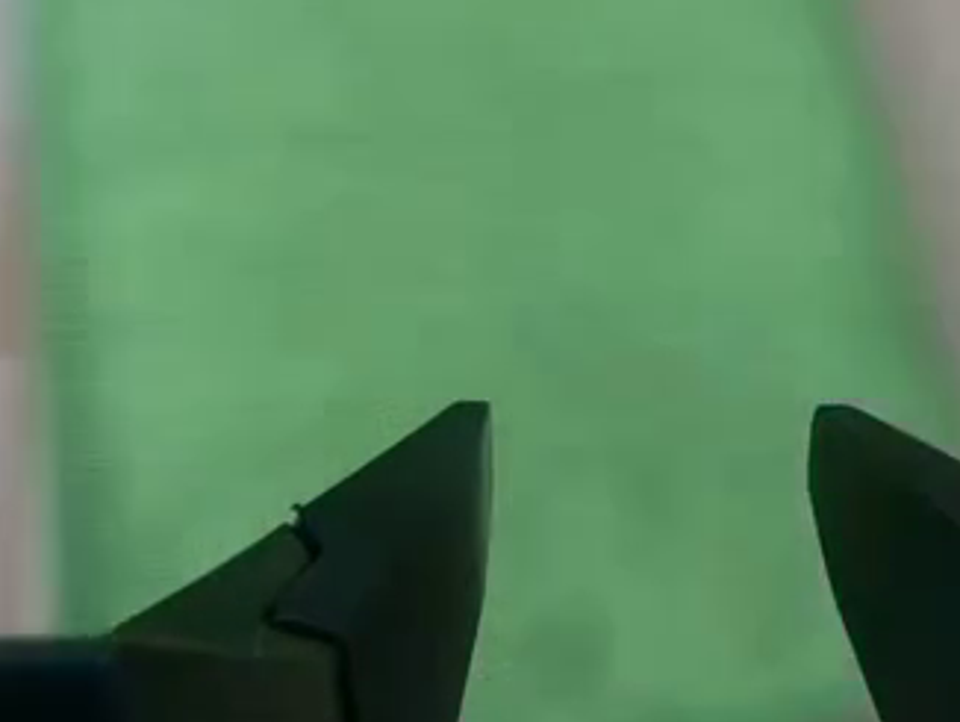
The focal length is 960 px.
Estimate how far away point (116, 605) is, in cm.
15.6
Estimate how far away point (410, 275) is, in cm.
16.7
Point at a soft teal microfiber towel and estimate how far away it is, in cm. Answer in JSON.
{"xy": [463, 160], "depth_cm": 17.2}
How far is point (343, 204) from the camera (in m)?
0.171
